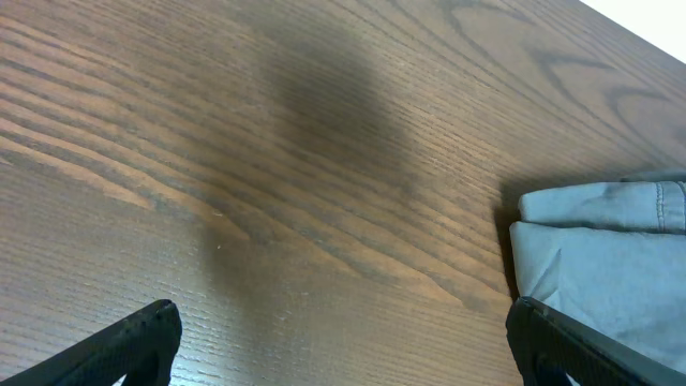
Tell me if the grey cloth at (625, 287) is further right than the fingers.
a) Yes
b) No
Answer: a
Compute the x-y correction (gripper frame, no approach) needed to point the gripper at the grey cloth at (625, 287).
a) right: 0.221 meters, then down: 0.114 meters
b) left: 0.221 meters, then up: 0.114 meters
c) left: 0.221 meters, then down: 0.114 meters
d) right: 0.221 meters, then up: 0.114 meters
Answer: a
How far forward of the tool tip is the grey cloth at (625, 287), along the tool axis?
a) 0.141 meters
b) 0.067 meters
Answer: a
